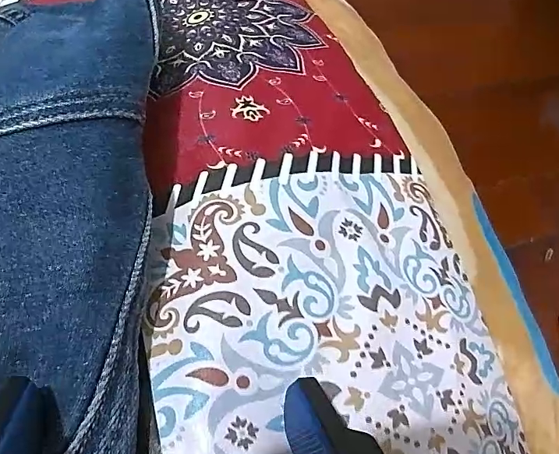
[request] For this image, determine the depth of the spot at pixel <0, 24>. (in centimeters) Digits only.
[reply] 21.9
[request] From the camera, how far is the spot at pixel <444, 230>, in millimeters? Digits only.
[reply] 181
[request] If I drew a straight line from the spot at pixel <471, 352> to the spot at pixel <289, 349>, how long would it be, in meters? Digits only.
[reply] 0.064
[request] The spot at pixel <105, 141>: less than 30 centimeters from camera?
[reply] Yes
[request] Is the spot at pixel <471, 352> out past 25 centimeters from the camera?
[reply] No
